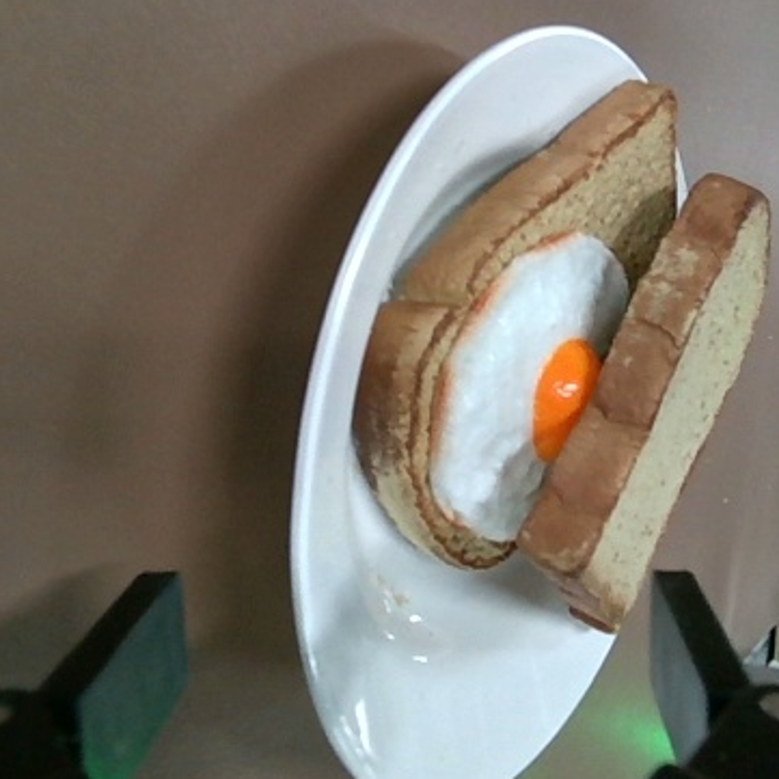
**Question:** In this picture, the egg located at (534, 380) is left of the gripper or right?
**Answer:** Right.

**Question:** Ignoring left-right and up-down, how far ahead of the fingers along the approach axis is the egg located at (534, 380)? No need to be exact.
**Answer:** 6 cm.

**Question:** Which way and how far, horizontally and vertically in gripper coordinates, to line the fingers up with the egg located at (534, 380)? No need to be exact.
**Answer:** 3 cm right / 3 cm up.

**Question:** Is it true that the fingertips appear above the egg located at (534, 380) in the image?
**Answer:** No.

